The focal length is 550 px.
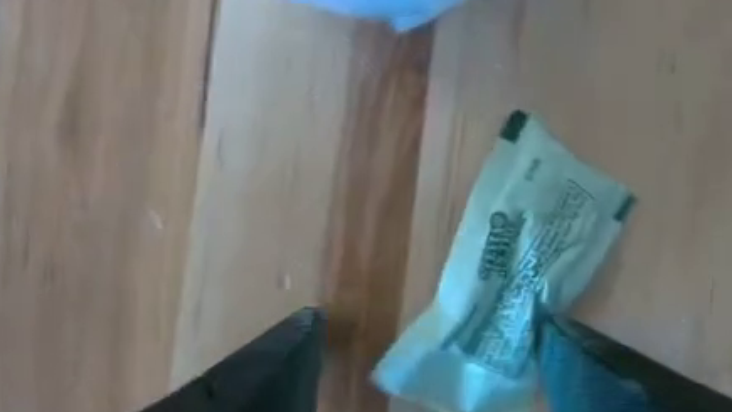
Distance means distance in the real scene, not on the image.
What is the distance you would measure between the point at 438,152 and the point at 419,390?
4.6cm

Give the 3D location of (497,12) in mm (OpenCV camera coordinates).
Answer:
(26, -39, 111)

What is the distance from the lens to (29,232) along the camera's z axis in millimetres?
101

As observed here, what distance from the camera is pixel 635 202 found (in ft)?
0.355

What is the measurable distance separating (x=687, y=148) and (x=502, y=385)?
0.062m

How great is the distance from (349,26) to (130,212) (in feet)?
0.180

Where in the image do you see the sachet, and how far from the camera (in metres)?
[461,380], 0.102 metres

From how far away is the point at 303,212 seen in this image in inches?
4.16

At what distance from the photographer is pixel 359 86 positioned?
10.9cm

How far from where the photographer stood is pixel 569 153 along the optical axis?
0.349ft

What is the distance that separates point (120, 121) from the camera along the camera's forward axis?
0.107 m

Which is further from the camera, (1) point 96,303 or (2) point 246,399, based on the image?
(1) point 96,303

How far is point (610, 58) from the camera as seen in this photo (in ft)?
0.366

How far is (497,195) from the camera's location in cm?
10.5

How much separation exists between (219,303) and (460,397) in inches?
1.92

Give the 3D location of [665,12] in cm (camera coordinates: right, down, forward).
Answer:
(6.2, -4.0, 11.3)

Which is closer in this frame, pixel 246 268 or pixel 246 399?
pixel 246 399
